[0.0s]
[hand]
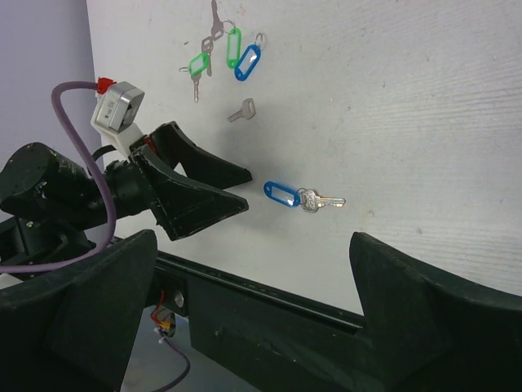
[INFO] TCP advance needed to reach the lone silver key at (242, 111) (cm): 26.3
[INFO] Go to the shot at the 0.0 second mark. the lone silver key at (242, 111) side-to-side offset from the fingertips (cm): left: 1.8
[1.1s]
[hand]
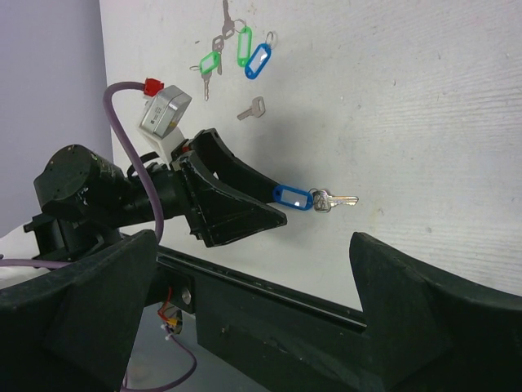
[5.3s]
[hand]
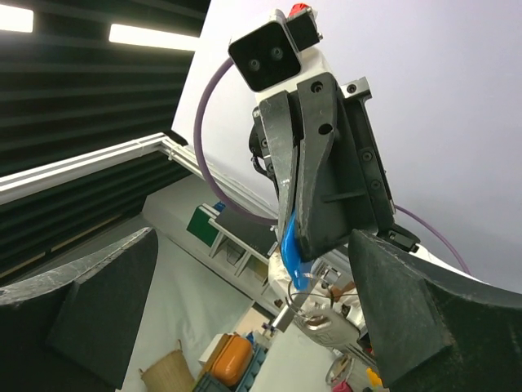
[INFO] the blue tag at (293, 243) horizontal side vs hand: right
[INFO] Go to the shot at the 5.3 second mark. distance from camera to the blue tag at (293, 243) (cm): 12.8
